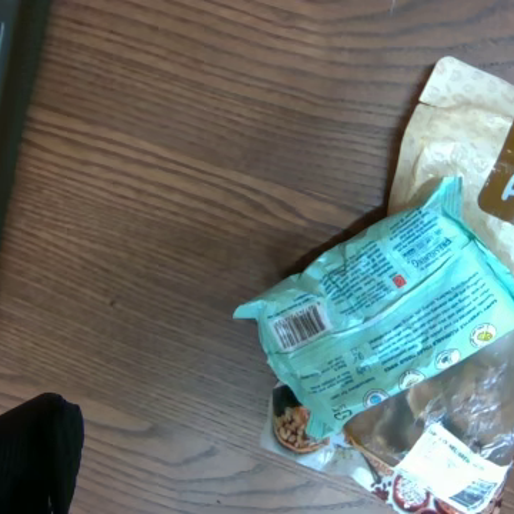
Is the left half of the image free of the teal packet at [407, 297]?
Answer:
yes
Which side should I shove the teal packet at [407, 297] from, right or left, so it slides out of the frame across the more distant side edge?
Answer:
right
